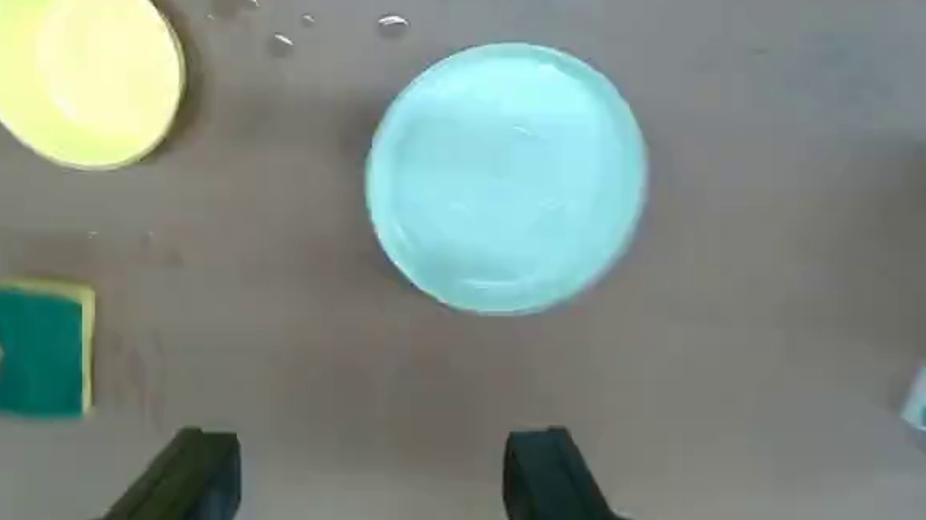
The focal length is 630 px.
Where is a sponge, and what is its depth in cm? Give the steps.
Position in the image: (41, 346)
Opposite edges: (38, 279), (38, 417)
Apparent size = 417 - 279 = 138 px
Real size: about 10.6 cm
Depth = focal length * real size / apparent size = 630 * 10.6 / 138 = 48.4 cm
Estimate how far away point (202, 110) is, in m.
0.416
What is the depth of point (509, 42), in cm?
40.3
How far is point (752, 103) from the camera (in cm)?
41.6
